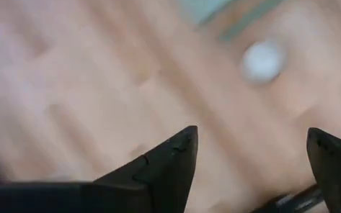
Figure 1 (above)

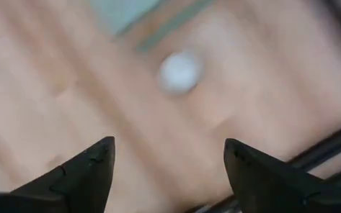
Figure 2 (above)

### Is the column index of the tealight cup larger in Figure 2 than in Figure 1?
no

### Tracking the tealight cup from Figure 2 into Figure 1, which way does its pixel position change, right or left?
right

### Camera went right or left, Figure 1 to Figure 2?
right

